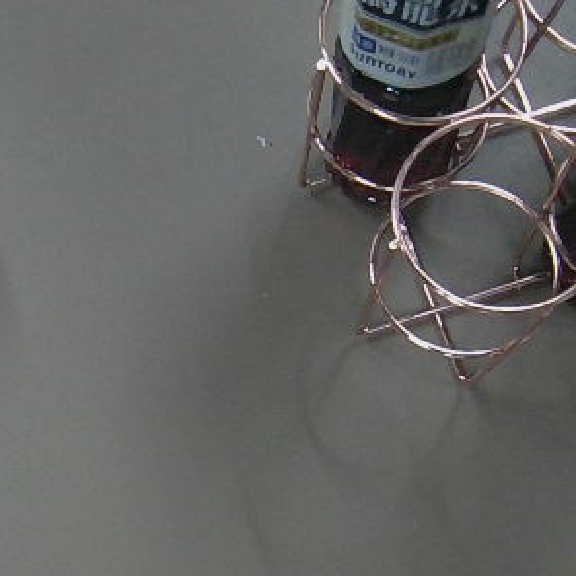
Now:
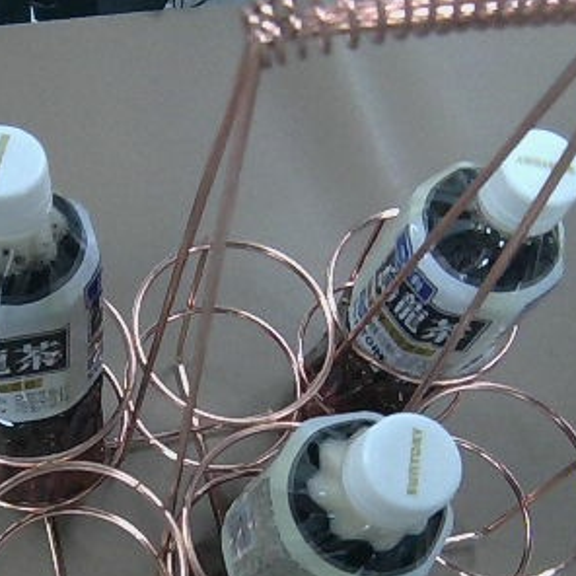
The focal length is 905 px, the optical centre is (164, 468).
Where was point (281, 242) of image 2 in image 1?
out of view
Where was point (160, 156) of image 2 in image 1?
out of view
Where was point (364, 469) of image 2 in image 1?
out of view
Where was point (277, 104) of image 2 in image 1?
out of view
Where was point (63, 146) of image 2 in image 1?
out of view
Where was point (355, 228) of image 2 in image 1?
out of view
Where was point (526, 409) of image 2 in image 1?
out of view
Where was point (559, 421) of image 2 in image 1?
out of view
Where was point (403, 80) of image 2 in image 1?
out of view
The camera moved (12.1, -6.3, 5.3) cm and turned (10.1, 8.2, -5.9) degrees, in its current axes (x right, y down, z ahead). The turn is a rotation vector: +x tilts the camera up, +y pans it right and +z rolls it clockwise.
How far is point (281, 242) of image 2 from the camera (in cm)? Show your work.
Same point in image 1: out of view, so can't triangulate
Estimated depth ≈ 53.3 cm
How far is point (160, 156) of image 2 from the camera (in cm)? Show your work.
Same point in image 1: out of view, so can't triangulate
Estimated depth ≈ 54.6 cm
